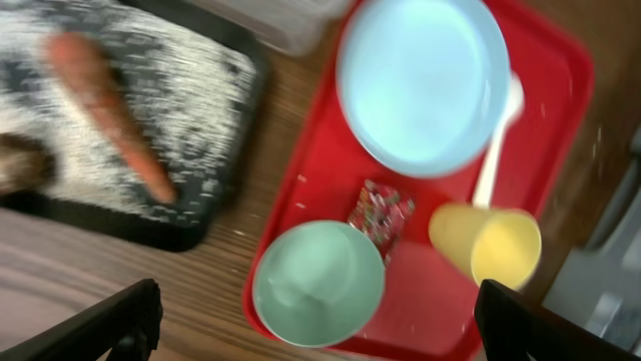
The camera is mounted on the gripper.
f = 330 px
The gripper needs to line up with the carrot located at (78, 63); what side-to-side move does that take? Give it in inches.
left by 6.8 inches
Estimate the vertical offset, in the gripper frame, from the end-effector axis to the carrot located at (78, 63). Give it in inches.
up by 1.8 inches
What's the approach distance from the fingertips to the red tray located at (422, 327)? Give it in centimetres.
19.7 centimetres
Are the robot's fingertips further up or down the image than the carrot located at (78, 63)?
down
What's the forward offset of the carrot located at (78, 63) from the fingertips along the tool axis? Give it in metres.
0.171 metres
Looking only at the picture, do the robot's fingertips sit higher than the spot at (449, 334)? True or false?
true
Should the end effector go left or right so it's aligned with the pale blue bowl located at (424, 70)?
right
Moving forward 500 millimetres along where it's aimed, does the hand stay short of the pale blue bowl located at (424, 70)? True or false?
false
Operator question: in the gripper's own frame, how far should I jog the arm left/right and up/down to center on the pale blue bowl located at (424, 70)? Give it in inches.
right by 4.1 inches and up by 1.1 inches
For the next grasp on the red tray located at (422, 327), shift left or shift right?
right
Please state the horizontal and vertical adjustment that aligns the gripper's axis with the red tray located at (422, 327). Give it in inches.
right by 4.7 inches and down by 9.9 inches
